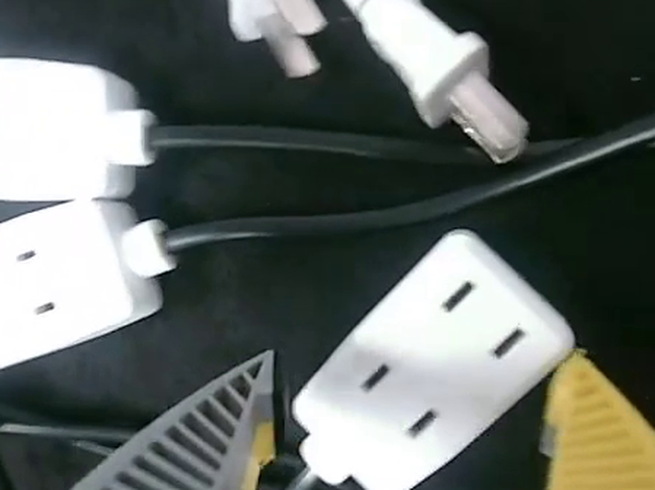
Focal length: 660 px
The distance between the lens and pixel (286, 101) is 0.148m.
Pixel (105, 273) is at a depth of 0.141m.
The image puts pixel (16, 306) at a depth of 0.143m.
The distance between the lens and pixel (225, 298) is 0.152m.
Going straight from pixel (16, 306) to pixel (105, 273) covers 0.022m.
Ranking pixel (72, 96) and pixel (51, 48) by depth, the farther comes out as pixel (51, 48).
